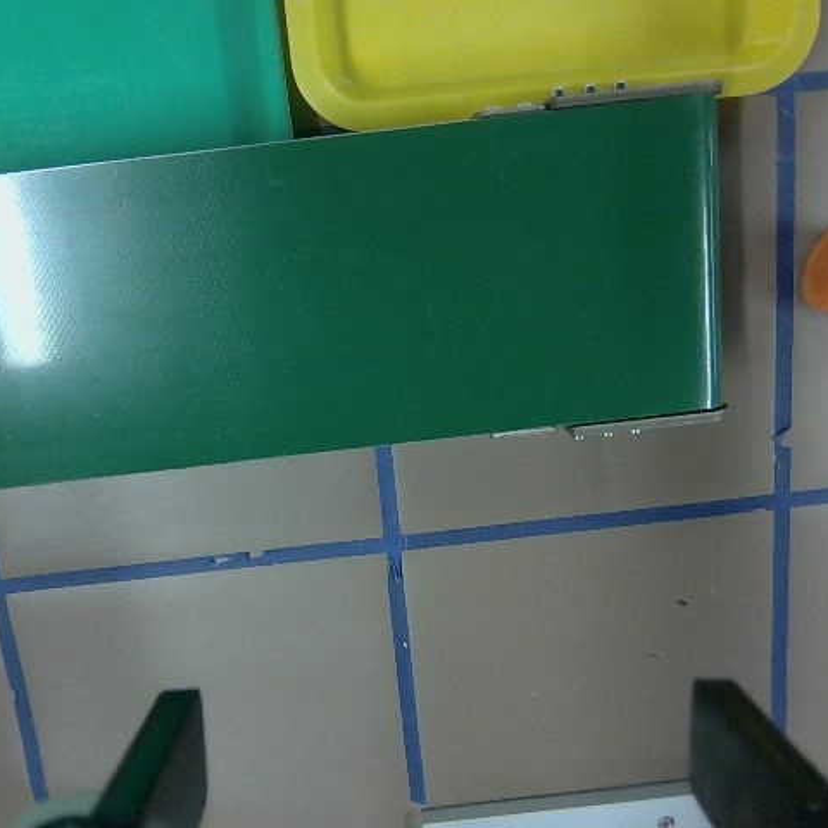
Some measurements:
Camera view: the yellow tray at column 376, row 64 left or right of the gripper? Left
Along the tool's pointing axis, how far past the tip is the yellow tray? No need to be exact. Say it as you would aloud. Twenty-nine centimetres
For alignment with the yellow tray, how much vertical motion in the tool frame does the gripper need? No need to be exact. Say it as you would aloud. Up: twenty-one centimetres
